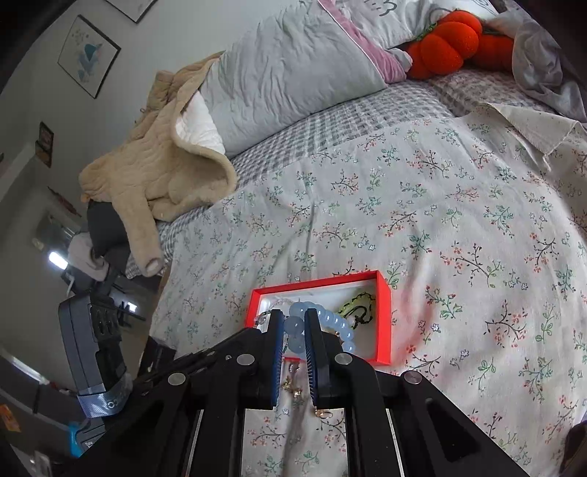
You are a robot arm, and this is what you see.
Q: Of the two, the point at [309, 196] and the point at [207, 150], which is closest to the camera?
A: the point at [309, 196]
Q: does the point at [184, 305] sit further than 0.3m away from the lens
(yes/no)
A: yes
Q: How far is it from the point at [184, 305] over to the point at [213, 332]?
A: about 0.146m
